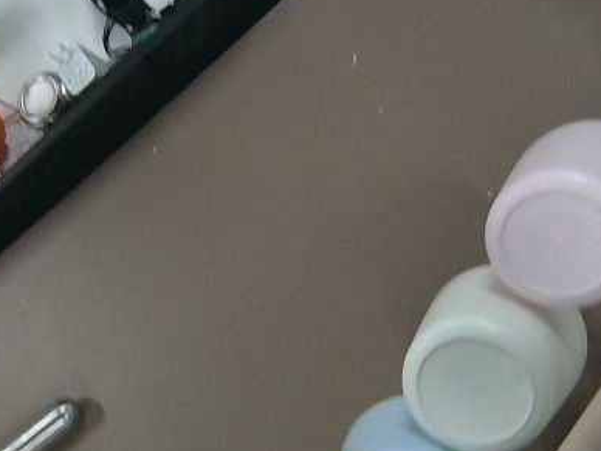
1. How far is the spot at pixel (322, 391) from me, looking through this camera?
17.9 inches
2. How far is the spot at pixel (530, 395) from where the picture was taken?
10.4 inches
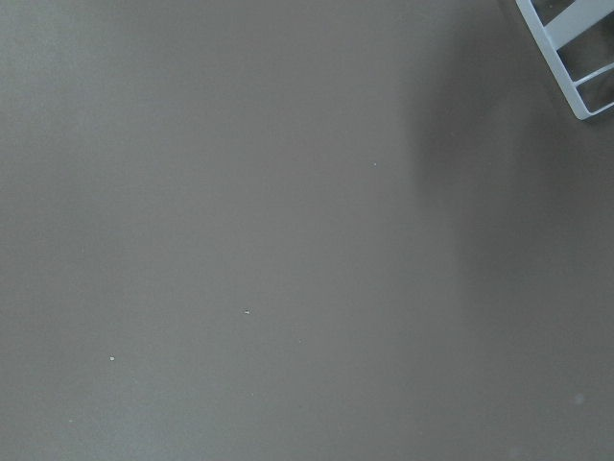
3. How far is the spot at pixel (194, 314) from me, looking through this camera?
13.5 inches
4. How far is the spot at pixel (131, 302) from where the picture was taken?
13.5 inches
